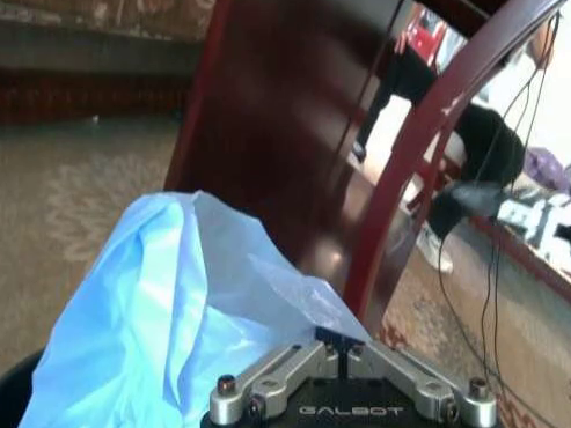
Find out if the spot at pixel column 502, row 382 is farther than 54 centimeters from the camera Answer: Yes.
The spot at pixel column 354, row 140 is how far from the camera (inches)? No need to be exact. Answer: Approx. 68 inches.
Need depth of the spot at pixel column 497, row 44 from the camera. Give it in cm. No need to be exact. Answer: Approx. 44 centimeters.
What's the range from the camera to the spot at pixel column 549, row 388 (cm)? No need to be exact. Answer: Approx. 137 centimeters.
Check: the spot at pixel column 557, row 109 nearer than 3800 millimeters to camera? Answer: Yes.
